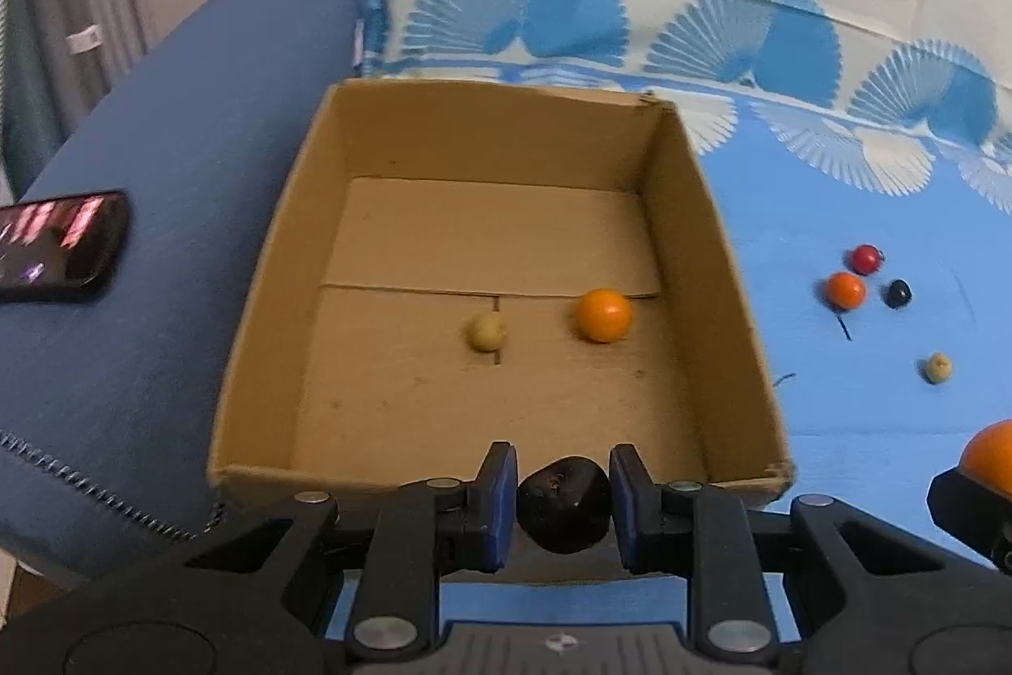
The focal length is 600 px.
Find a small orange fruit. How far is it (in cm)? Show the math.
Location: (603, 314)
Edges: (575, 316), (631, 316)
Size in pixels = 631 − 575 = 56 px
Actual size ≈ 4.0 cm
Distance from the camera = focal length × actual size ÷ size in pixels = 600 × 4.0 ÷ 56 = 42.9 cm
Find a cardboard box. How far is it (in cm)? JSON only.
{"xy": [431, 203], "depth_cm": 51.0}
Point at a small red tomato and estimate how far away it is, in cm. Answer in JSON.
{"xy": [864, 258], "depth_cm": 55.7}
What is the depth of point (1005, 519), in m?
0.13
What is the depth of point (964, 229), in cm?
64.1
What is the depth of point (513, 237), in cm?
50.0
